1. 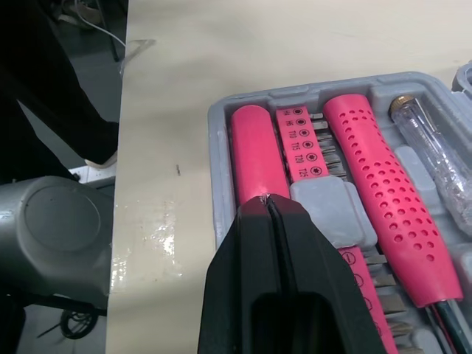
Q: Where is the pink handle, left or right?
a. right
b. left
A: a.
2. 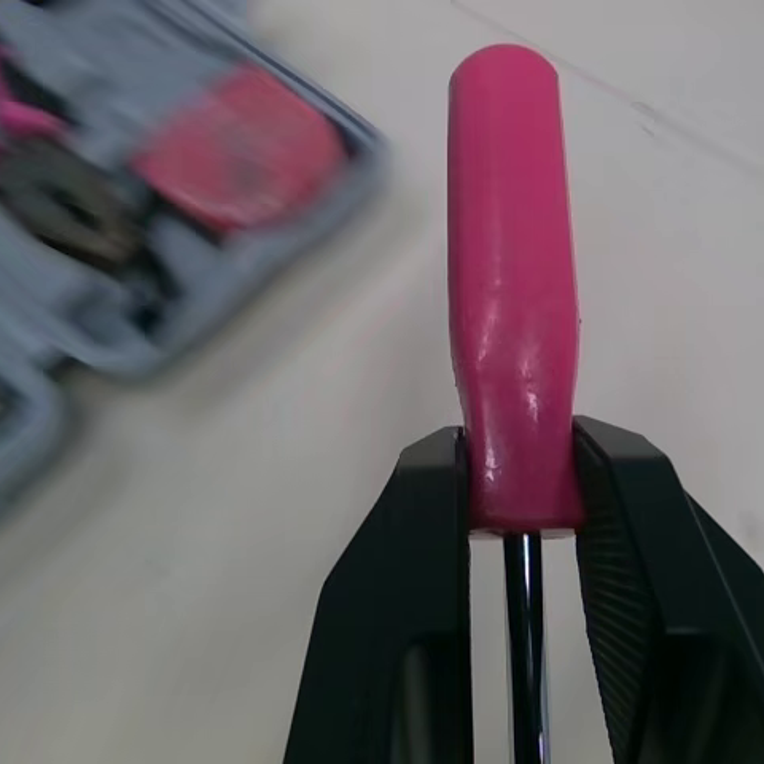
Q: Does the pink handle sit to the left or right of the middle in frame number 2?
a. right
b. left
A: a.
